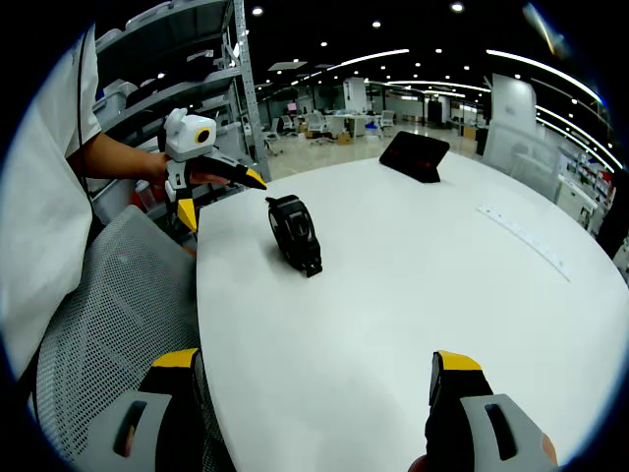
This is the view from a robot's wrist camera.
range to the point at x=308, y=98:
192.1 inches.
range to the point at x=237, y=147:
42.9 inches.
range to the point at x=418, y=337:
7.5 inches.
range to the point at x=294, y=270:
11.2 inches.
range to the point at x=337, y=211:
15.3 inches.
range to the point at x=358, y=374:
6.7 inches.
